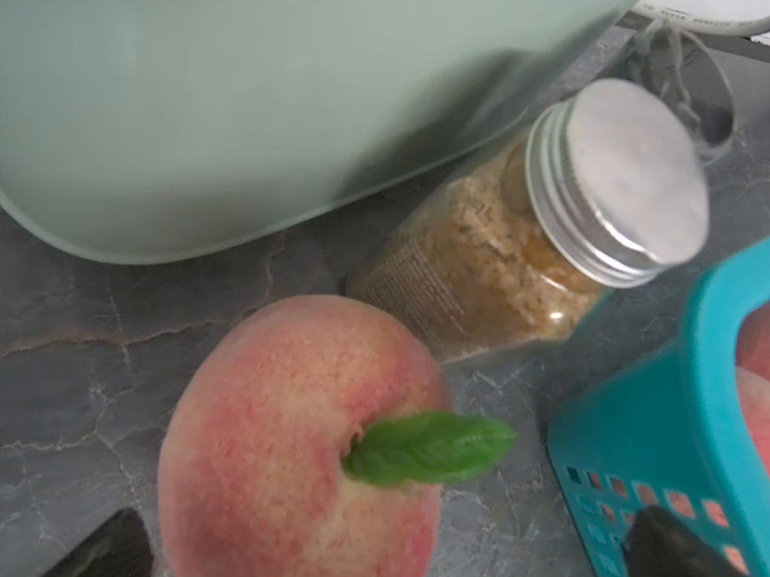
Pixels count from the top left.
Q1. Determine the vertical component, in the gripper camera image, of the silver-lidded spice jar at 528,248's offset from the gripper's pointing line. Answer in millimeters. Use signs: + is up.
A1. 34

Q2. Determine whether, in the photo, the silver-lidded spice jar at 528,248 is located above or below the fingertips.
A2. above

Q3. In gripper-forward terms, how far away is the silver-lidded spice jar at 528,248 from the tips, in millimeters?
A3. 43

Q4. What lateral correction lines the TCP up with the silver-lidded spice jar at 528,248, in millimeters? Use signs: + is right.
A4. 33

